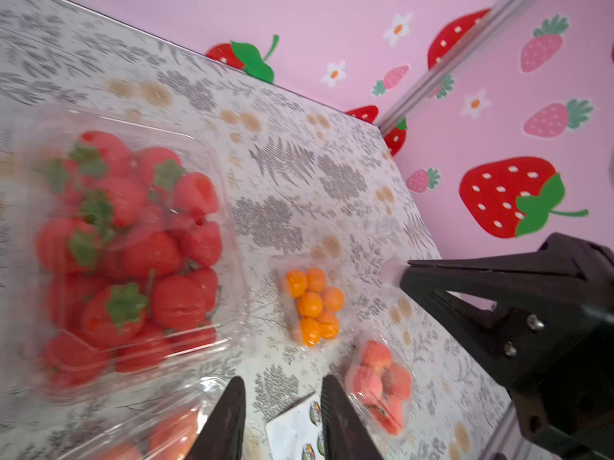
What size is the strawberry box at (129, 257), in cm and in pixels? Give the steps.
Actual span ≈ 26.4 cm
Endpoints: (124, 386), (135, 123)
Apparent span = √((135 - 124)² + (386 - 123)²) = 263 px
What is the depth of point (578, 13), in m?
0.487
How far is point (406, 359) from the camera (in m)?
0.406
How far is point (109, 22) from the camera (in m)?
0.354
